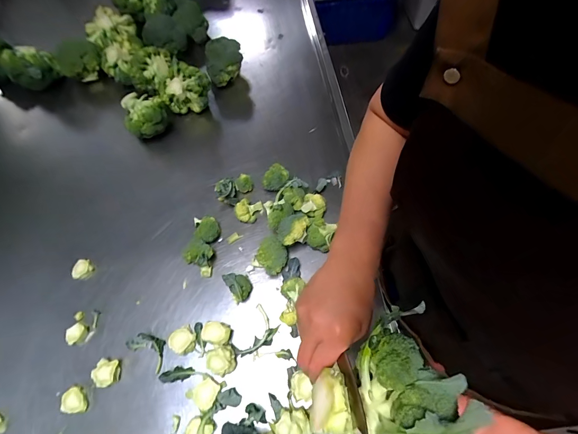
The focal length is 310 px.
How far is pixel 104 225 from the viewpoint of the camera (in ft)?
2.358

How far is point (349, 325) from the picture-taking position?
0.932ft

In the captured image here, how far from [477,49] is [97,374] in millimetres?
710

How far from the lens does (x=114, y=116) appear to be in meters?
0.818

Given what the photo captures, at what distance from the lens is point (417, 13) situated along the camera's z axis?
6.146 ft

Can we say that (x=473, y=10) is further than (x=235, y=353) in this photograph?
No

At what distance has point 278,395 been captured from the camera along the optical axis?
561 millimetres

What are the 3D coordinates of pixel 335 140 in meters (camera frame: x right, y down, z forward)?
(0.123, -0.203, 0.819)

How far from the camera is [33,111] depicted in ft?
2.858

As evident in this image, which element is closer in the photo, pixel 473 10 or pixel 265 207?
pixel 473 10

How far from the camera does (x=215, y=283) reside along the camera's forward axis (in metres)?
0.645

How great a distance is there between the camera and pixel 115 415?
0.561 m

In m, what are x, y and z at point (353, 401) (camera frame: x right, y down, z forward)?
(0.052, 0.149, 0.249)

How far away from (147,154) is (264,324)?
51.3cm

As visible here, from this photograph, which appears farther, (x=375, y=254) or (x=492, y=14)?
(x=375, y=254)

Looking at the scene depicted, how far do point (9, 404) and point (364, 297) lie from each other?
0.686m

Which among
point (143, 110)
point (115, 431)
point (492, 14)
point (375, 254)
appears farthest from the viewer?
point (143, 110)

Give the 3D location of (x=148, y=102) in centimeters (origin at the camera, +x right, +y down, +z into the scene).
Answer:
(-34.1, -27.8, 75.3)

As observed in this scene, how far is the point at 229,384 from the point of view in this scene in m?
0.565

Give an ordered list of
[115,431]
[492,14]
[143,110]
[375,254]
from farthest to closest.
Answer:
[143,110] > [115,431] > [375,254] > [492,14]

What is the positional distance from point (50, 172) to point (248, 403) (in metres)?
0.735

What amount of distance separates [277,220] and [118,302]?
1.210ft

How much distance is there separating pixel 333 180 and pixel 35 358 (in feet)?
2.314
